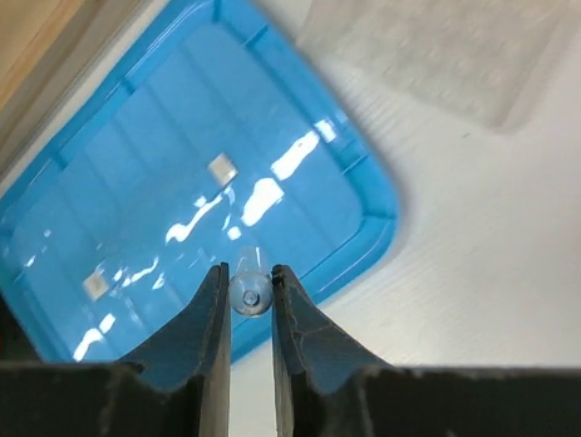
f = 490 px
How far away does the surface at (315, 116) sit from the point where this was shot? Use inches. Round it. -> 13in.
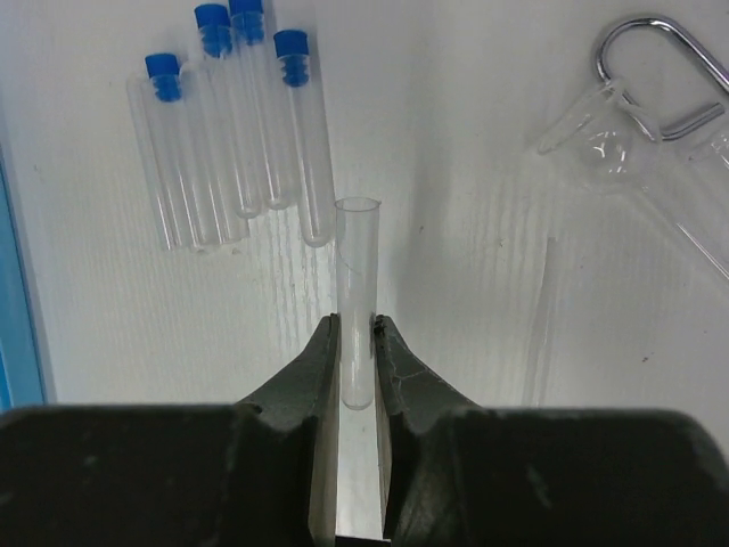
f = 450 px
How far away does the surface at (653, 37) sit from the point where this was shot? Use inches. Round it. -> 6in.
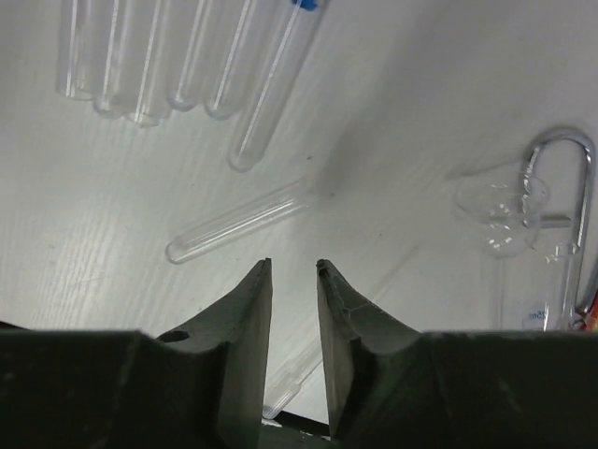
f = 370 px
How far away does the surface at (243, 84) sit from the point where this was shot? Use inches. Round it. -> 6in.
